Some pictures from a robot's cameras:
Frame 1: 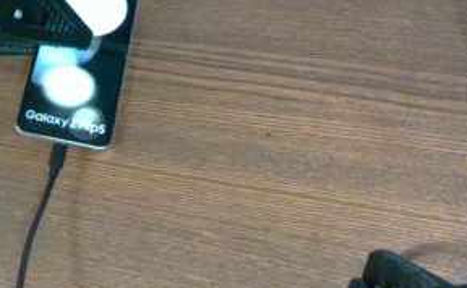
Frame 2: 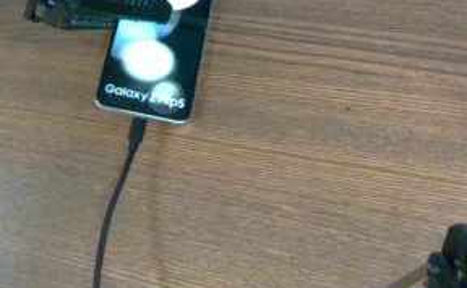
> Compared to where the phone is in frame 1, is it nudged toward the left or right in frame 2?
right
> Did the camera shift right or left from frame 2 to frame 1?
right
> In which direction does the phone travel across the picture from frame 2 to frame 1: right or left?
left
